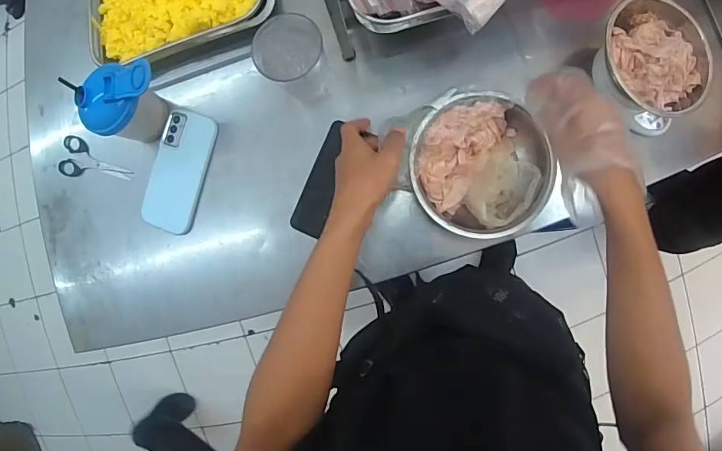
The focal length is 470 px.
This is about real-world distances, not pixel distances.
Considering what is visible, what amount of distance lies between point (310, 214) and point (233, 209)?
11.8 centimetres

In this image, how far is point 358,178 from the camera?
489 mm

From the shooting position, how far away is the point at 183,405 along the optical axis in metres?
1.558

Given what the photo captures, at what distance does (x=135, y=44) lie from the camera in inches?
23.84

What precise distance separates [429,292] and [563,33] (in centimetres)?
48.2

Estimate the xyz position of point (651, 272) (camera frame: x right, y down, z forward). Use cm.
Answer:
(25.9, 5.3, 36.9)

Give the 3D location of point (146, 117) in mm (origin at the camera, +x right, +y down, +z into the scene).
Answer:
(-321, -146, 632)

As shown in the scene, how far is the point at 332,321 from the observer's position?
456 millimetres

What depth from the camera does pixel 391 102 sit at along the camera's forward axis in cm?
68.6

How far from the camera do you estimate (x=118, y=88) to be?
0.503 meters

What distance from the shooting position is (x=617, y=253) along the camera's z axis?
39.0 centimetres

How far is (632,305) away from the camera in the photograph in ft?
1.215

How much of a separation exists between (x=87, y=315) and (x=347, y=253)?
1.609 ft

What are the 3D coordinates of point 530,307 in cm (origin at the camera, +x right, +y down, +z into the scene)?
(19.4, 10.1, 52.2)

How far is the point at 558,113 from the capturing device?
0.408 meters
